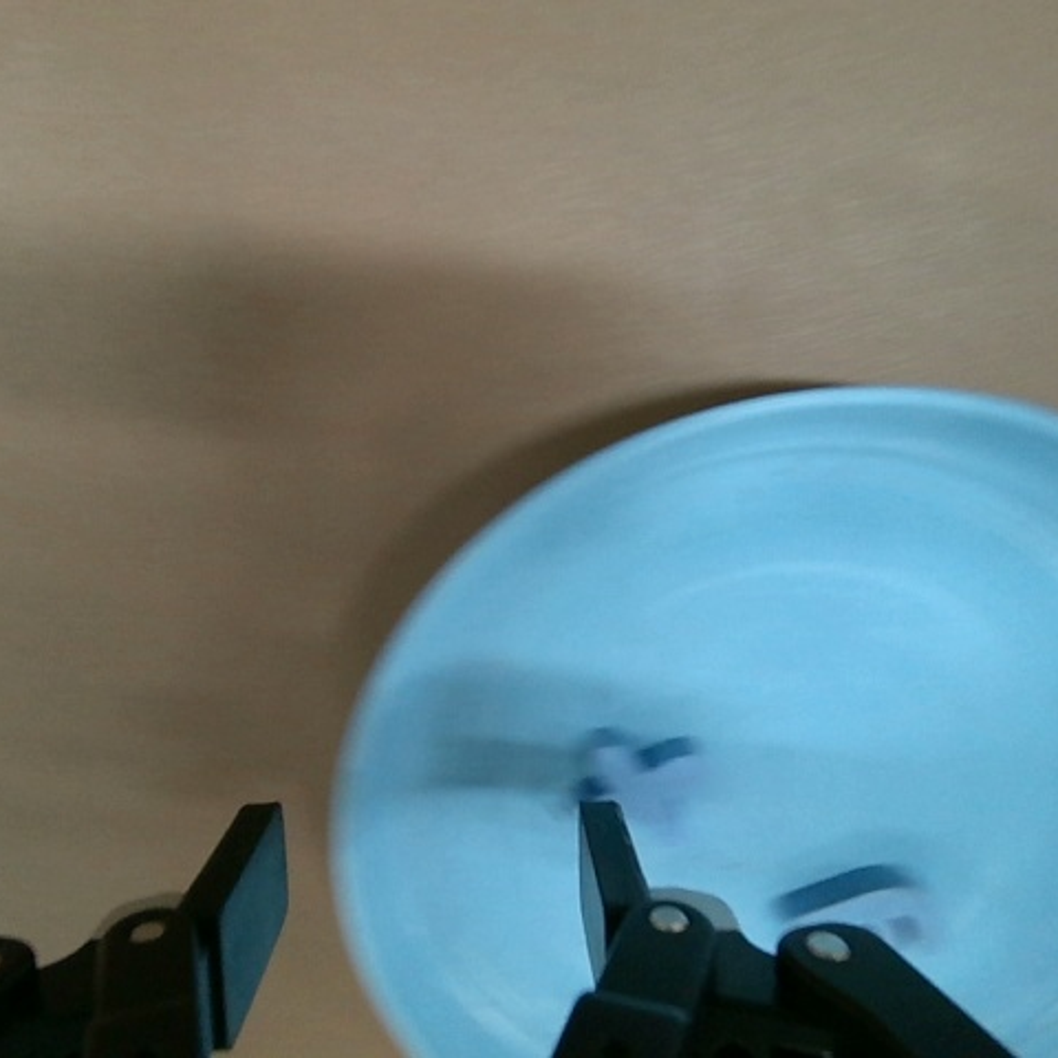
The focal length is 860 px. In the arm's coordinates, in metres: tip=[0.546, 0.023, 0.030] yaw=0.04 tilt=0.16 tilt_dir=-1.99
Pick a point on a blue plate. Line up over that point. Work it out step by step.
Blue plate: at (856, 638)
Where the gripper would land: (444, 770)
Error right in the picture ~ 0.088 m
Error up in the picture ~ 0.029 m
Picture right, in the arm's axes = (cos(yaw), sin(yaw)) = (cos(0.04), sin(0.04)) = (0.999, 0.040)
Picture up, in the arm's axes = (-sin(yaw), cos(yaw)) = (-0.040, 0.999)
Move = error right * picture right + error up * picture up = 0.088 * (0.999, 0.040) + 0.029 * (-0.040, 0.999) = (0.087, 0.032) m
Target = tip + move = (0.546, 0.023) + (0.087, 0.032) = (0.633, 0.055) m
Distance to move = sqrt(0.087**2 + 0.032**2) = 0.093 m
Lined up to begin with (within 0.02 m)? 0.093 >= 0.02, so no
